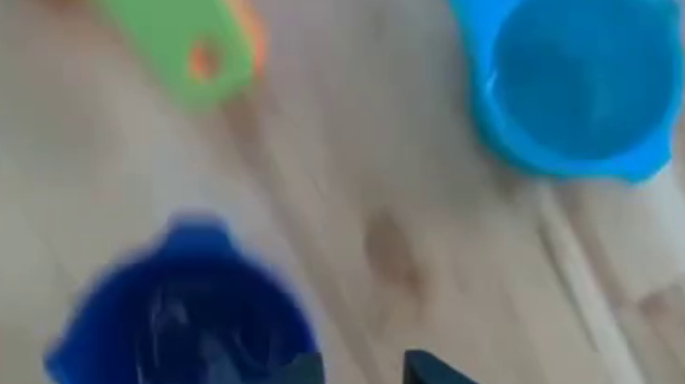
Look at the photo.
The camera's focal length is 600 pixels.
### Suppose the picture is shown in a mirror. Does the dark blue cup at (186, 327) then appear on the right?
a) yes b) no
a) yes

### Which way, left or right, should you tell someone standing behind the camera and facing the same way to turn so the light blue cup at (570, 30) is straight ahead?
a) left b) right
b) right

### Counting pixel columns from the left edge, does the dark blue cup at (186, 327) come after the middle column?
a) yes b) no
b) no

